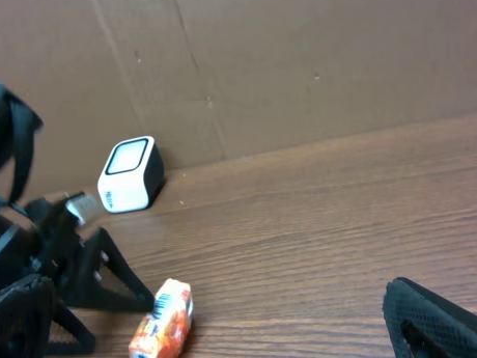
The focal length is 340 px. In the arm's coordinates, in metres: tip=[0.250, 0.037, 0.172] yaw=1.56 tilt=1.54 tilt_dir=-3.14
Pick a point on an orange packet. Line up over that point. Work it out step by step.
Orange packet: at (158, 341)
Spot straight below the gripper: below the picture
Offset right in the picture ≈ -0.100 m
Offset up in the picture ≈ 0.109 m
Picture right, in the arm's axes = (cos(yaw), sin(yaw)) = (cos(1.56), sin(1.56)) = (0.011, 1.000)
Picture up, in the arm's axes = (-sin(yaw), cos(yaw)) = (-1.000, 0.011)
Move = offset right × picture right + offset up × picture up = -0.100 × (0.011, 1.000) + 0.109 × (-1.000, 0.011) = (-0.110, -0.099) m
New position = tip + move = (0.250, 0.037) + (-0.110, -0.099) = (0.140, -0.062) m
Distance to move = √((-0.110)² + (-0.099)²) = 0.148 m
Lined up to begin with (within 0.02 m)? 0.148 ≥ 0.02, so no
